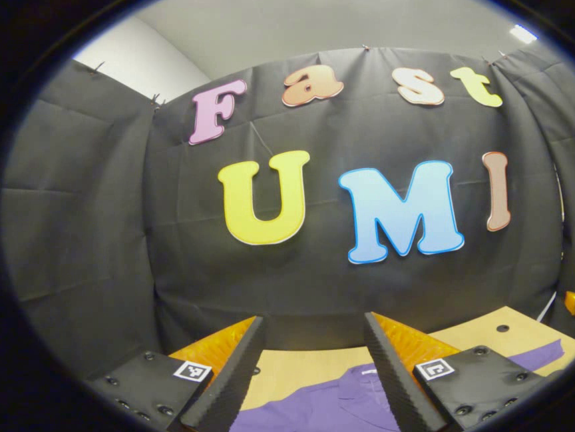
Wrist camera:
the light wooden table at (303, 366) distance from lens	530 mm
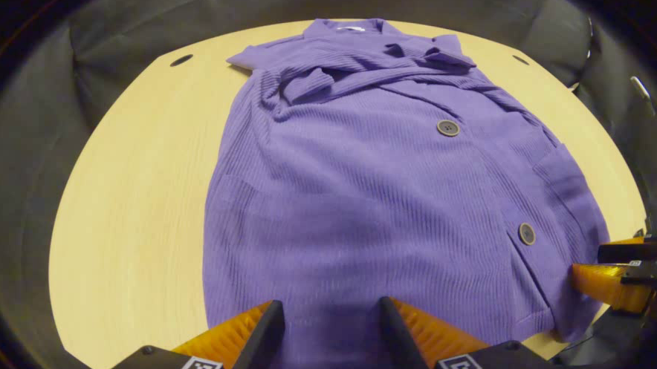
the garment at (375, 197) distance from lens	164 mm
